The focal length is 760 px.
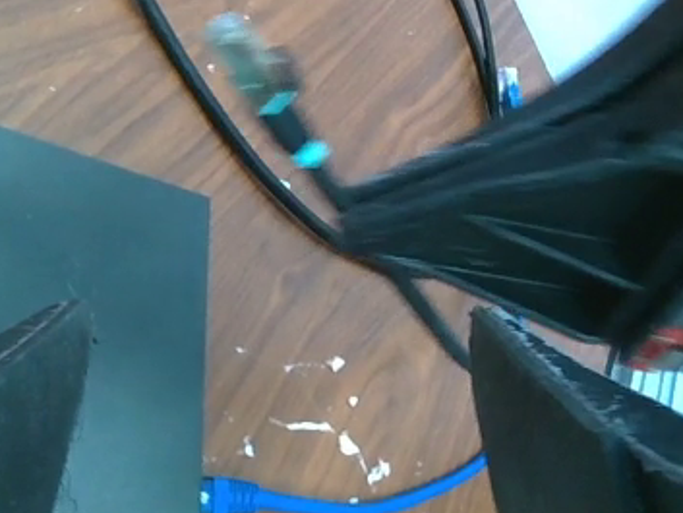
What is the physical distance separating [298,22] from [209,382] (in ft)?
0.627

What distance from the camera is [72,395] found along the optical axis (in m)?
0.137

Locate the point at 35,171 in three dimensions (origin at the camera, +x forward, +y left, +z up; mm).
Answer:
(217, 90, 25)

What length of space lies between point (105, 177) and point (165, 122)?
0.064 meters

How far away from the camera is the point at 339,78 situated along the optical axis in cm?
39.4

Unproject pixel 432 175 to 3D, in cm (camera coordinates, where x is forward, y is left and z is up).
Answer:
(20.2, -2.4, 2.2)

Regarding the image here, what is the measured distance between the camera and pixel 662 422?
0.090 metres

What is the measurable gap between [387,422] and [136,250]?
6.75 inches

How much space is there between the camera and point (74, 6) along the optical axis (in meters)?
0.270

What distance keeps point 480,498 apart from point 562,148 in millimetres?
276

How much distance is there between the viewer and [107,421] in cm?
22.1

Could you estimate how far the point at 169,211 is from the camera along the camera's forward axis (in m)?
0.254

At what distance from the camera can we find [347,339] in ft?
1.159

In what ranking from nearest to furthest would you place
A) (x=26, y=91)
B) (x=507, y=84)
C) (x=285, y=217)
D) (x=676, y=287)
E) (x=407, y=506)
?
1. (x=676, y=287)
2. (x=26, y=91)
3. (x=285, y=217)
4. (x=407, y=506)
5. (x=507, y=84)

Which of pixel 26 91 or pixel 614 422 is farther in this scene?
pixel 26 91

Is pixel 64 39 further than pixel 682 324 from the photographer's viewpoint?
Yes

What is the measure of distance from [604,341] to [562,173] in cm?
5.7

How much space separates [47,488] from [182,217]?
143 mm

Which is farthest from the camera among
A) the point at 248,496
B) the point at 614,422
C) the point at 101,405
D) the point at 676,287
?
the point at 248,496

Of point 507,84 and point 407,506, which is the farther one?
point 507,84

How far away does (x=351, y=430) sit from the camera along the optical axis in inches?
13.49

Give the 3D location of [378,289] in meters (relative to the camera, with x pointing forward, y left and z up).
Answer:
(0.381, -0.018, -0.016)

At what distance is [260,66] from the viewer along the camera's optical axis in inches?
6.88
